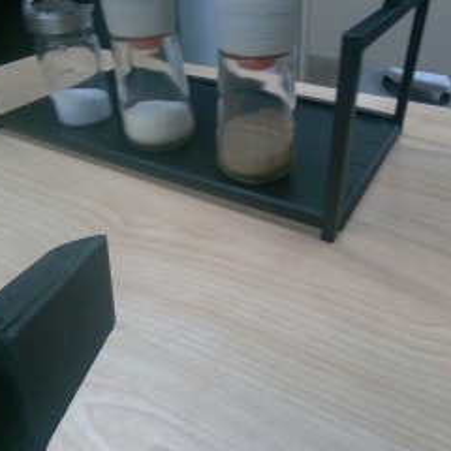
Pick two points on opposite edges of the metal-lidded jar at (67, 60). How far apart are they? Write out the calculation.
Physical span ≈ 6.2 cm
Endpoints: (40, 67), (102, 52)
Apparent span = √((102 - 40)² + (67 - 52)²) = 64 px
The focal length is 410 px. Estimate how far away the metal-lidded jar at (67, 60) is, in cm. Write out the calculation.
Distance = focal length · physical span / apparent span = 410 · 6.2 / 64 = 39.7 cm
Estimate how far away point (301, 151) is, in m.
0.378
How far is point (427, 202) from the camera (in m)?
0.317
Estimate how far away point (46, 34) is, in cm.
37.6
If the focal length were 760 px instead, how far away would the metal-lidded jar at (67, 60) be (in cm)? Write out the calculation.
Distance = focal length · physical span / apparent span = 760 · 6.2 / 64 = 73.6 cm
